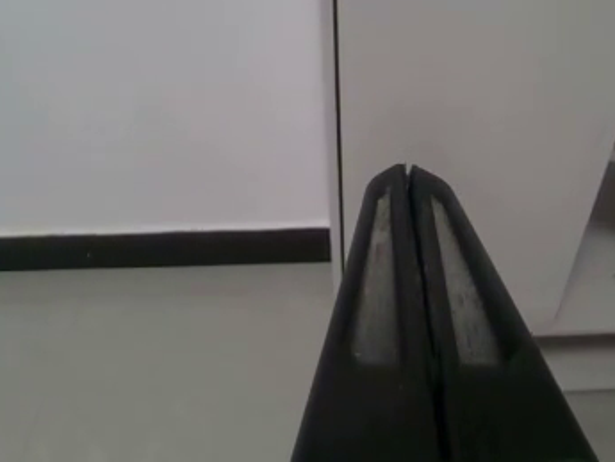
Tell me how far into the scene the surface at 377,50 sits, measured from the camera. In millimetres, please. Roughly is fine. Return JSON.
Answer: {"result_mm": 399}
Tell me how far into the scene the surface at 139,236 sits, measured from the camera. In millimetres, please. Roughly is fine. Return JSON.
Answer: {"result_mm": 861}
Tell me how far into the scene the surface at 608,304 sits, measured from the camera. In millimetres, please. Roughly is fine. Return JSON.
Answer: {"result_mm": 659}
Tell me how far into the scene the surface at 608,0 sits, measured from the camera. In millimetres, please. Roughly is fine. Return JSON.
Answer: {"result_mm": 375}
